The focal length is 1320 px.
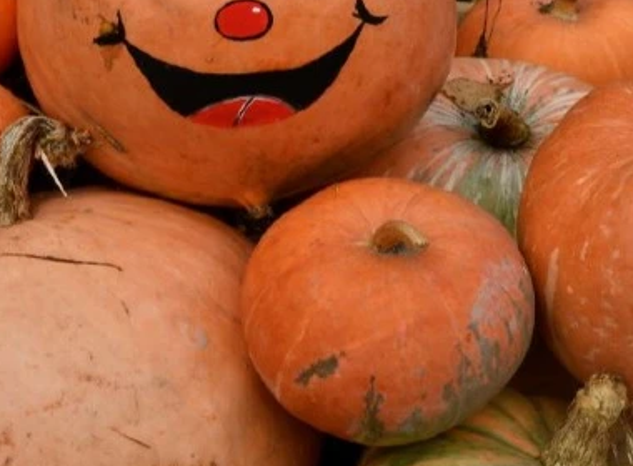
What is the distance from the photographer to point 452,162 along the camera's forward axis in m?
2.05

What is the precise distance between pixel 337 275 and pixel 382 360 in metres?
0.12

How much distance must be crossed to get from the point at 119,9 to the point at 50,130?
21 centimetres

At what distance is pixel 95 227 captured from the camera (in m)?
1.86

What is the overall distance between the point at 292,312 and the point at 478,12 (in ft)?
3.77

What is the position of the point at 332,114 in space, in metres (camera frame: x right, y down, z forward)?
(0.02, -0.17, 1.87)

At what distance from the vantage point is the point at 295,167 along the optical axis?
1.93 meters

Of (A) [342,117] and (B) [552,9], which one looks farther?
(B) [552,9]

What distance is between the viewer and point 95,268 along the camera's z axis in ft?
5.88

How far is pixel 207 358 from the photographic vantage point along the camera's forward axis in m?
1.78

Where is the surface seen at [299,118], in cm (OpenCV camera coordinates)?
(-2, -16, 186)

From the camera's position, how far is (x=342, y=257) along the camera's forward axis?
5.39ft

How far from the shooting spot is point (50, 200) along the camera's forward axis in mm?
1967

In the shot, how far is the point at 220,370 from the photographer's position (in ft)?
5.84

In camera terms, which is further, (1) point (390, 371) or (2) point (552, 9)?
(2) point (552, 9)

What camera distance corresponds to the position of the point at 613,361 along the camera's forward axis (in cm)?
167

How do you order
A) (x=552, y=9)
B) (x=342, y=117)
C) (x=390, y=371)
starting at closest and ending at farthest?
(x=390, y=371) < (x=342, y=117) < (x=552, y=9)

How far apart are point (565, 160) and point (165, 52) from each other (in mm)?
559

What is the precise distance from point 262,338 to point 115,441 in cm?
23

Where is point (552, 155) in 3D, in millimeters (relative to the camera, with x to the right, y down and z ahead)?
(319, -105, 1771)

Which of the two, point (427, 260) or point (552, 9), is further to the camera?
point (552, 9)

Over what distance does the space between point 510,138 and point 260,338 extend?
61 cm

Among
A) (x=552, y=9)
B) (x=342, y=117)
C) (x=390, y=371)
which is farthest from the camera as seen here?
(x=552, y=9)
